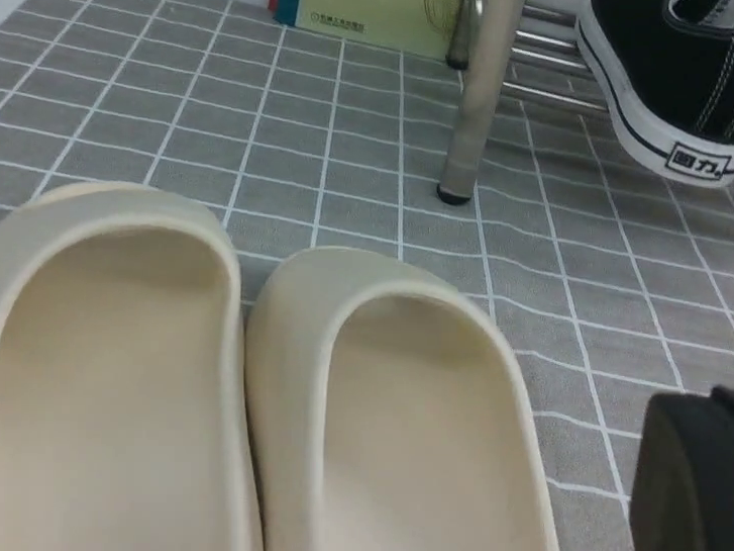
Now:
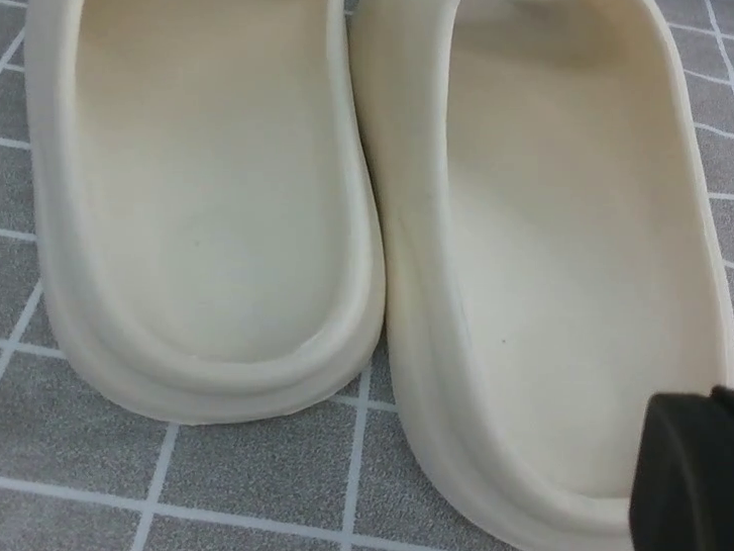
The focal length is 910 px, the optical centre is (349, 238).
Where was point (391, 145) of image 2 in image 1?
[275, 456]
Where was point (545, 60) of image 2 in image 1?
[418, 363]
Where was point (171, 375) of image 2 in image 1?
out of view
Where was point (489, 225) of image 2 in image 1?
[363, 533]
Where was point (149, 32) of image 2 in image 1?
[61, 340]
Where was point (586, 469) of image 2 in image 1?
out of view
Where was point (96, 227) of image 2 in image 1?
out of view
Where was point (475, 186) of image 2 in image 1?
[352, 491]
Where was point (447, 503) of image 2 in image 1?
out of view
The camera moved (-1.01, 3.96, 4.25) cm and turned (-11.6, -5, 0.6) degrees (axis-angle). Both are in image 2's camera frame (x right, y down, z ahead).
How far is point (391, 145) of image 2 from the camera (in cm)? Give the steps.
Match in image 1: (275, 456)
Lens distortion: small
With the camera's turn undone = (275, 456) rotated by (11.6, 5, -0.6) degrees = (357, 268)
Parallax in y = 268 − 145 = 123 px
Pixels from centre = 268 − 238 = 30 px
Depth = (focal length × move down − pixels from centre × move ahead) ÷ parallax = (910 × 3.96 − 30 × 4.25) ÷ 123 = (3603.6 − 127.5) ÷ 123 = 3476.1 ÷ 123 = 28.3 cm
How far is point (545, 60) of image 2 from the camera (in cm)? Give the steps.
Match in image 1: (418, 363)
Lens distortion: small
With the camera's turn undone = (418, 363) rotated by (11.6, 5, -0.6) degrees = (498, 177)
Parallax in y = 177 − 60 = 117 px
Pixels from centre = 177 − 238 = -61 px
Depth = (focal length × move down − pixels from centre × move ahead) ÷ parallax = (910 × 3.96 − (-61) × 4.25) ÷ 117 = (3603.6 − (-259.25)) ÷ 117 = 3862.85 ÷ 117 = 33.0 cm
